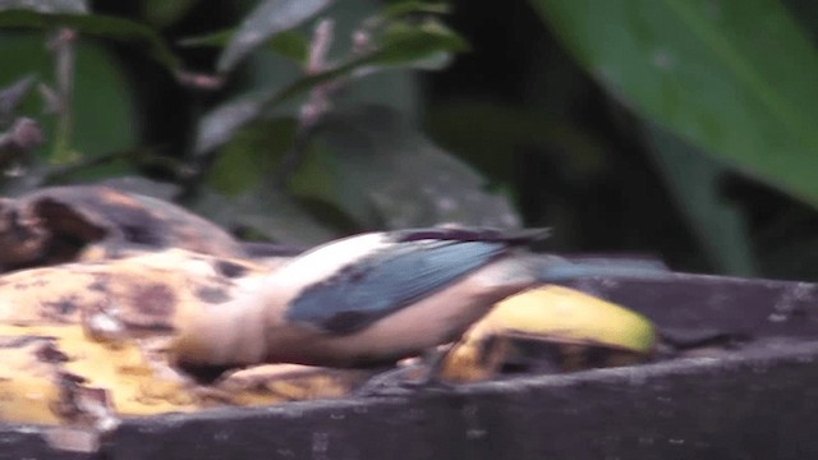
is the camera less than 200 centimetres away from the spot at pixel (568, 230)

yes

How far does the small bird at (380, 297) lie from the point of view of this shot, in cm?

64.4 centimetres

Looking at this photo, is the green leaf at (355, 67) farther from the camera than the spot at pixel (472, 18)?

no

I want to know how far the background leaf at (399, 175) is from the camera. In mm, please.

948 millimetres

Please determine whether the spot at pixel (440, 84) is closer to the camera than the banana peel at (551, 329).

no

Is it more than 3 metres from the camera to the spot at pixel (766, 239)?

no

